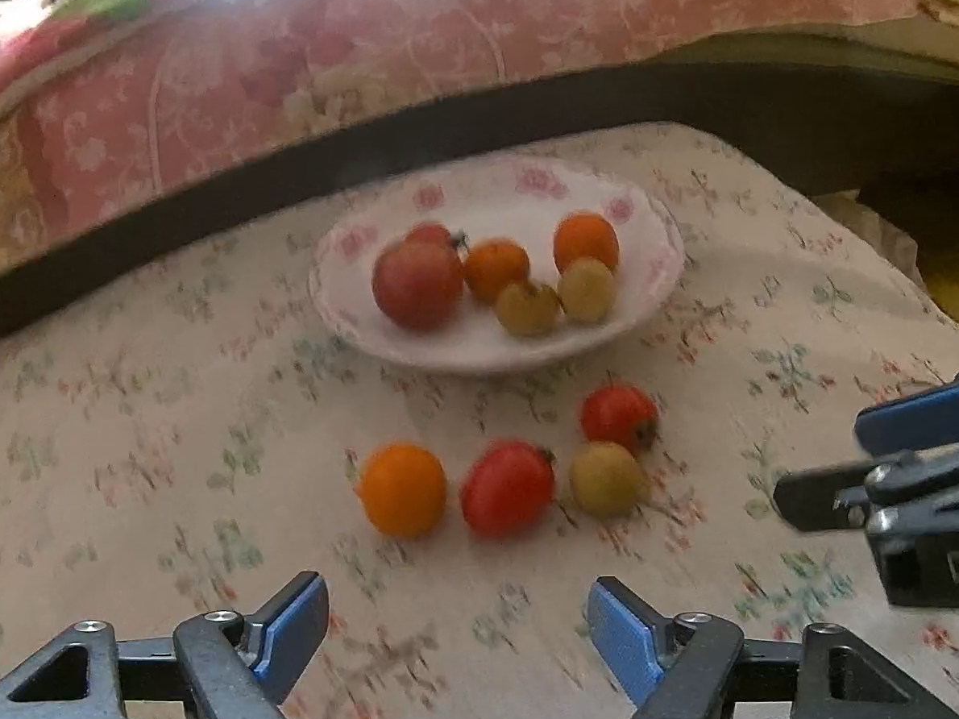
Dragging the white plate seen at column 657, row 247 to the right in the image: away from the centre or toward the centre? Away from the centre.
Sorting detections by x ascending, would the white plate seen at column 657, row 247 come before or after an object sitting exactly at the image centre? After.
